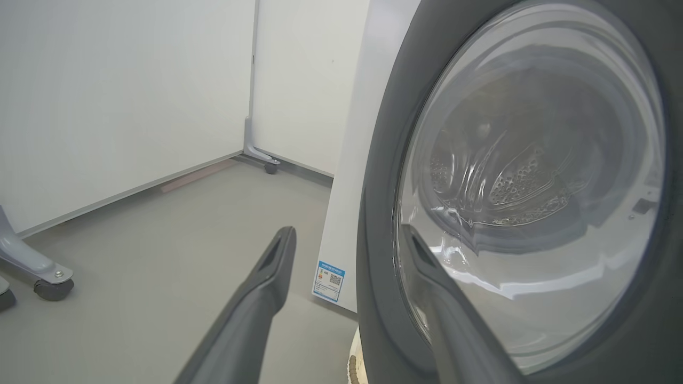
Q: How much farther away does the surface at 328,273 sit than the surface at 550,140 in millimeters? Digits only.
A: 189
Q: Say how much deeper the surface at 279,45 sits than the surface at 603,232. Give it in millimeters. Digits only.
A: 635
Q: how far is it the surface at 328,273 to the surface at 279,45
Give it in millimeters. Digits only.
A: 882
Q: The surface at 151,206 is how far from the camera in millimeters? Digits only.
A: 839
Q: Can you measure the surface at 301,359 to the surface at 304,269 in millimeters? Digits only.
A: 238
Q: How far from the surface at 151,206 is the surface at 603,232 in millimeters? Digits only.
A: 1104
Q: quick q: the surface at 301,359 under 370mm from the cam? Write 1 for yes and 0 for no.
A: 0
